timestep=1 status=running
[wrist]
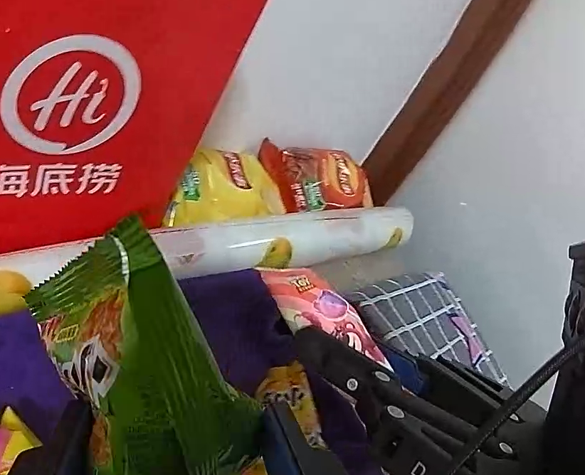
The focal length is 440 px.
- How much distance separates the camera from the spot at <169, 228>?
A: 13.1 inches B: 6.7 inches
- A
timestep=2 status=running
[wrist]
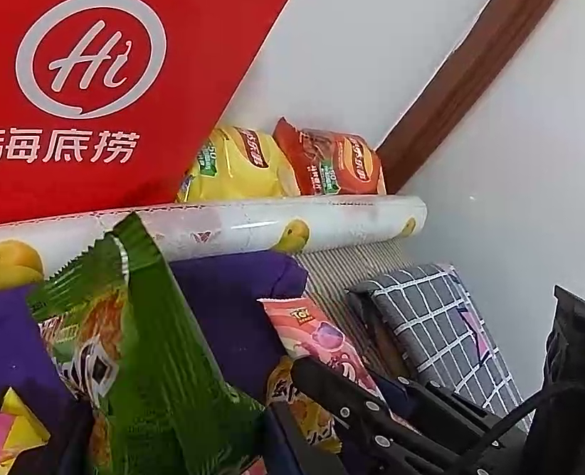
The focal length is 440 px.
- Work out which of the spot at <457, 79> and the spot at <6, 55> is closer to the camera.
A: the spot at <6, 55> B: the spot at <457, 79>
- A
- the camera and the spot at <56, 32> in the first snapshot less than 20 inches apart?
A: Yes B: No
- A
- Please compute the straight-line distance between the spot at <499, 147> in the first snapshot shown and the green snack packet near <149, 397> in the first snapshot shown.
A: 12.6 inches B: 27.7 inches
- B
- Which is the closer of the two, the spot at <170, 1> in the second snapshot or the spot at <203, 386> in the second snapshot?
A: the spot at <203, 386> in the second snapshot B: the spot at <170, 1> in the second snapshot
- A
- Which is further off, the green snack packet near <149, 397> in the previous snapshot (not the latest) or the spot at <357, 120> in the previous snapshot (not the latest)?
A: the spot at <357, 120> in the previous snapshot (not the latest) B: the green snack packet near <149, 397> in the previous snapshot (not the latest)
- A
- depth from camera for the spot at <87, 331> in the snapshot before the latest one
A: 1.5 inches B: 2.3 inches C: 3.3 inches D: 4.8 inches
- C
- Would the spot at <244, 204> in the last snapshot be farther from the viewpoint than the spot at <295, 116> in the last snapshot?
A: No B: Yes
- A
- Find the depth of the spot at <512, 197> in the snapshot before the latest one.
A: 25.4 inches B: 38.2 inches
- A
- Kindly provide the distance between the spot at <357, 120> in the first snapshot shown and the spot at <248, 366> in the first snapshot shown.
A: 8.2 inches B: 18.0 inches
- B
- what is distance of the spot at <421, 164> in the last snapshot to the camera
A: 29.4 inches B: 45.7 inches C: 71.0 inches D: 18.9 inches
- A
